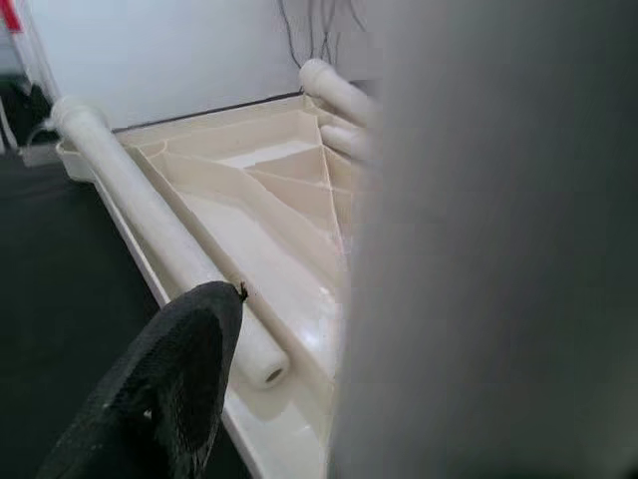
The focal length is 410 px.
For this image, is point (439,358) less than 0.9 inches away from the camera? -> no
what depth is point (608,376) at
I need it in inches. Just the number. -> 2.0
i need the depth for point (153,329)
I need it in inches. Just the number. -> 3.0
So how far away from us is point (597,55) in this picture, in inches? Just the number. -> 1.7
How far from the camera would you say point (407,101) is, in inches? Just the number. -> 2.3
